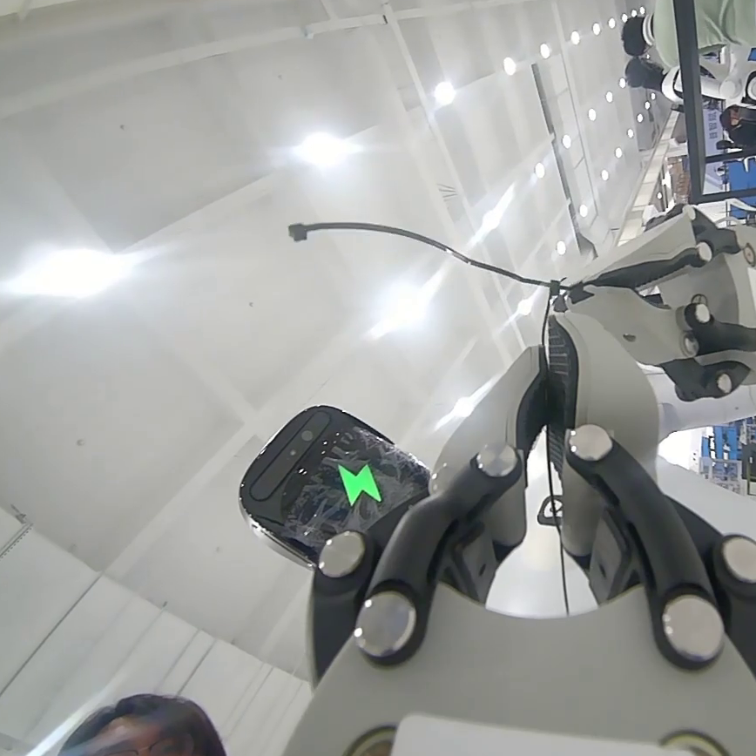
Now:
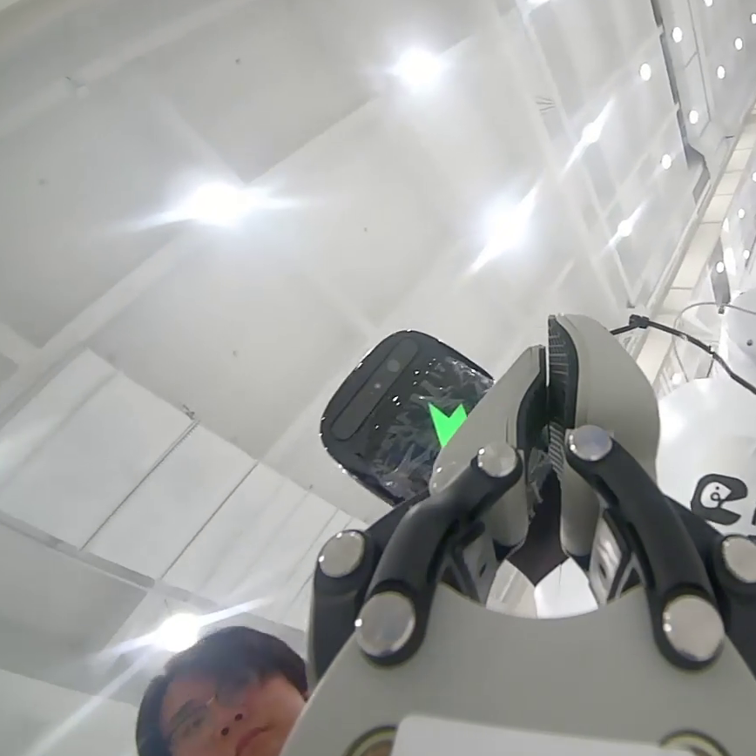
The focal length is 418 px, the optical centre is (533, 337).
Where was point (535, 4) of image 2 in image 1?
[439, 104]
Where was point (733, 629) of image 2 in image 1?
on the gripper
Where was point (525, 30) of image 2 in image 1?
[429, 125]
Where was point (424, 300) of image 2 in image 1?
[321, 377]
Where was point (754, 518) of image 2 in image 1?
hidden
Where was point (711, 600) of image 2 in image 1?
on the gripper
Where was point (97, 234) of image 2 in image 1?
out of view
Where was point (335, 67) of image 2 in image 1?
[238, 147]
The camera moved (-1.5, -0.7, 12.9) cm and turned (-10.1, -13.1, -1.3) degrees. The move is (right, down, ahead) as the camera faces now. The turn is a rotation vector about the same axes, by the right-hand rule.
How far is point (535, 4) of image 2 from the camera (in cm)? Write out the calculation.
In image 1: (439, 104)
Lens distortion: too large to triangulate
Estimated depth ~ 391.4 cm
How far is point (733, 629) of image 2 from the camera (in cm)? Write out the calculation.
In image 1: it moves with the camera, so can't triangulate
Estimated depth ~ 6.3 cm
